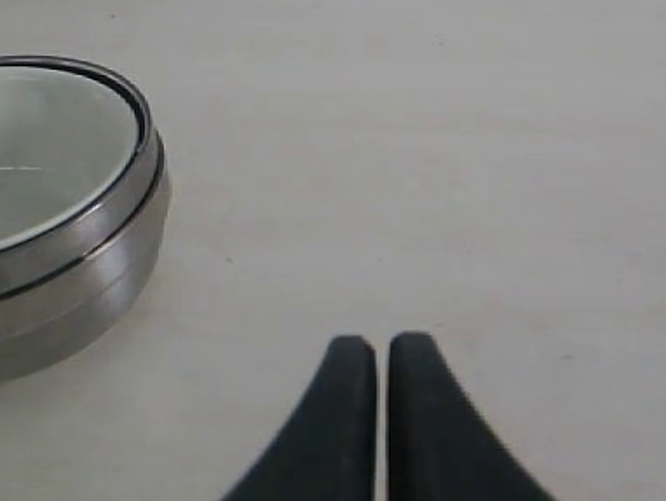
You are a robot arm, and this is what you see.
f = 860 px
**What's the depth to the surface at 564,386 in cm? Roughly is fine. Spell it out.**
Thirty-three centimetres

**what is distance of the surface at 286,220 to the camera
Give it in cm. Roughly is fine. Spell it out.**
Forty-one centimetres

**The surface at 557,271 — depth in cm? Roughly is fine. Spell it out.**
Thirty-seven centimetres

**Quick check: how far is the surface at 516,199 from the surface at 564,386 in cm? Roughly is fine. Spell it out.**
Eleven centimetres

